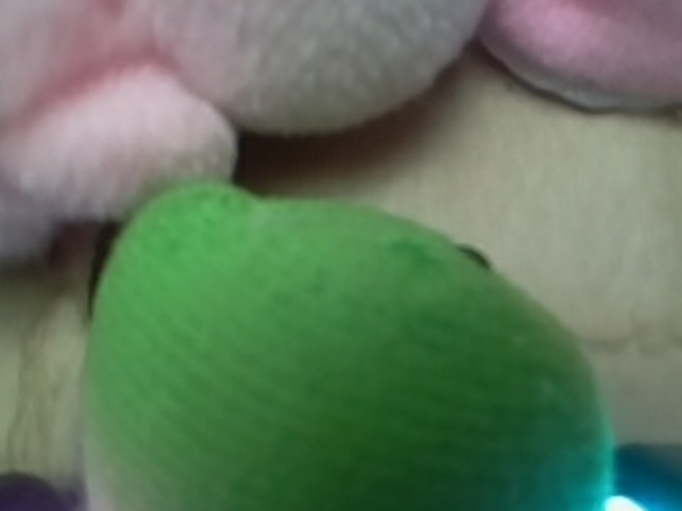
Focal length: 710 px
In this image, point (56, 292) is behind the green animal @ (342, 473) by roughly 2.4 centimeters.
Along the camera's viewing axis, point (557, 267) is 7.0 centimeters out.
The real-world distance between the green animal @ (342, 473) and point (56, 292) is approximately 3.9 centimeters.
The distance from the camera to point (13, 326) is 6.9 centimeters.
The estimated distance from point (593, 37) to point (393, 182) is 2.3 centimeters.
As far as I can tell, point (614, 352) is 6.9 centimeters from the camera.
The segment joining point (13, 326) and point (435, 128) has a length of 4.7 centimeters.
